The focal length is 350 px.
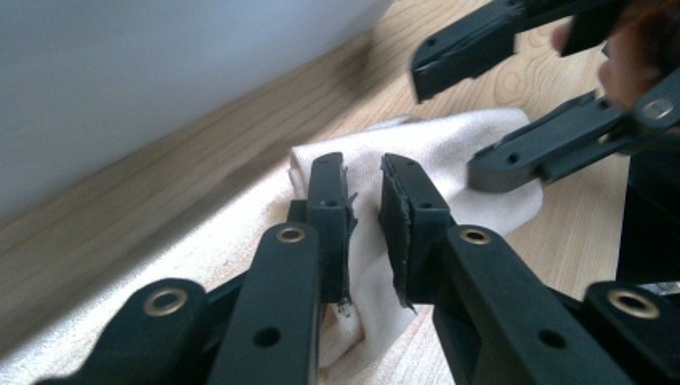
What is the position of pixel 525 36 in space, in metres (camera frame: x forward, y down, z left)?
(0.271, -0.123, -0.145)

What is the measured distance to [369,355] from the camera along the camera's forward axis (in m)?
0.095

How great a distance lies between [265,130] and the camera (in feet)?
0.438

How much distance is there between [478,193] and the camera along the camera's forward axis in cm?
11.7

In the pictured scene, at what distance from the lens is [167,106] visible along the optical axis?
0.098 metres

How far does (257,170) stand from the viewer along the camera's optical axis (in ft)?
0.410

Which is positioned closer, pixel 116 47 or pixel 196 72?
pixel 116 47

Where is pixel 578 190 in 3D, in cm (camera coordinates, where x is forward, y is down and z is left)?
(20.7, -0.2, -14.2)

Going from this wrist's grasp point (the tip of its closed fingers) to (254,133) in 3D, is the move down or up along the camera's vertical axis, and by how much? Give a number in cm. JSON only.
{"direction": "up", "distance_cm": 2.4}

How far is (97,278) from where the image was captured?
0.092m

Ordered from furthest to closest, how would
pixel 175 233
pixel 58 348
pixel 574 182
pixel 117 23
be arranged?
pixel 574 182, pixel 175 233, pixel 58 348, pixel 117 23

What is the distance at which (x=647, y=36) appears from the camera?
5.13 inches

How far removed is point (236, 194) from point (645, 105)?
0.421ft

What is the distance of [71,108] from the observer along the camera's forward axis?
0.071m

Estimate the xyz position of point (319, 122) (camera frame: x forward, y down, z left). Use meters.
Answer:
(0.146, -0.029, 0.009)

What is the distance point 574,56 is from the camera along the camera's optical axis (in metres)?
0.295

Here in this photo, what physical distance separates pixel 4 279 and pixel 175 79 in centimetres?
6.4

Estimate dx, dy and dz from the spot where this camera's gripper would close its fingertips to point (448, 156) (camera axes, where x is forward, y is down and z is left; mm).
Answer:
(5, -14, -26)

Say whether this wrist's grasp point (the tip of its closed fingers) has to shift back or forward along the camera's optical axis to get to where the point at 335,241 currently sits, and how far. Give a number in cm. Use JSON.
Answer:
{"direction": "back", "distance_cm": 4.3}

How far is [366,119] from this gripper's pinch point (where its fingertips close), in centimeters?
5.9

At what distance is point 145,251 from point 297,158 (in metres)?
0.051

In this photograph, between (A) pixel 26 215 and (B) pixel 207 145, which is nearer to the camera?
(A) pixel 26 215

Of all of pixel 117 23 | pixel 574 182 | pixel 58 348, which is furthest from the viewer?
pixel 574 182

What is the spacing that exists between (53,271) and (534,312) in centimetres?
10.8

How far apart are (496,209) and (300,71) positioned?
9.9cm

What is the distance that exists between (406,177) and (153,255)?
2.95 inches

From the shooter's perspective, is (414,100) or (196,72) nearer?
(196,72)
